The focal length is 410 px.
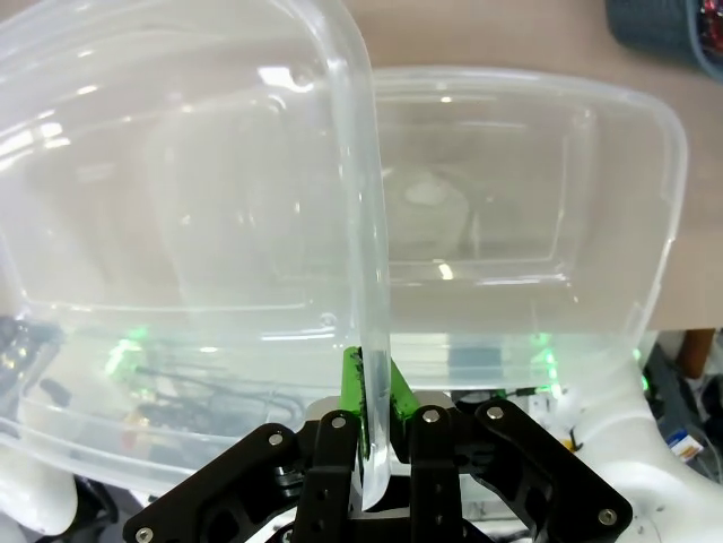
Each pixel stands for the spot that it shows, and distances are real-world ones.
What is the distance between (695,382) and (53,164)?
215.0 centimetres

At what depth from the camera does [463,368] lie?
40.0 cm

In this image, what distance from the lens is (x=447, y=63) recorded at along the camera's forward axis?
260 millimetres

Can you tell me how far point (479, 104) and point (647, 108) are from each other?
0.14 m

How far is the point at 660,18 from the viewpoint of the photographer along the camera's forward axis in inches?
7.73

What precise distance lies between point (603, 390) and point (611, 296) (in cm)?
15.6

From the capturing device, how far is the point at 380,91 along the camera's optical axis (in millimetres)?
277

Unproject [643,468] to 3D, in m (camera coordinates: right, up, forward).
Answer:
(0.290, -0.195, 0.322)

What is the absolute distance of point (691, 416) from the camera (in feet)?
3.88

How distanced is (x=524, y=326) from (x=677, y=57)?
0.927ft

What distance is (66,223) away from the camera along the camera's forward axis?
284 mm

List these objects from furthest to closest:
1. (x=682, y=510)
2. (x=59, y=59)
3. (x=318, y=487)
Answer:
(x=682, y=510) → (x=59, y=59) → (x=318, y=487)

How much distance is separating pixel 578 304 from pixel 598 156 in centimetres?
14.2

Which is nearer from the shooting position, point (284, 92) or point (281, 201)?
point (284, 92)

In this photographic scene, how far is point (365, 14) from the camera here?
0.811ft

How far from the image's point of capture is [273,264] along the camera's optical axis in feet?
0.97

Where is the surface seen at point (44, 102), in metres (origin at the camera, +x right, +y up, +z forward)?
(-0.238, 0.133, 0.221)

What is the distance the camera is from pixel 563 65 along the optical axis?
24.7 cm

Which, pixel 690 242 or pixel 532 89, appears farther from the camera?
pixel 690 242

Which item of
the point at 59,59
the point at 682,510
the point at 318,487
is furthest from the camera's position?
the point at 682,510

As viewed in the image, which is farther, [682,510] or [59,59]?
[682,510]

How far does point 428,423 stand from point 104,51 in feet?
0.96

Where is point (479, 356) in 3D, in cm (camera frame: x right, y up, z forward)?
(11.6, -7.6, 39.2)
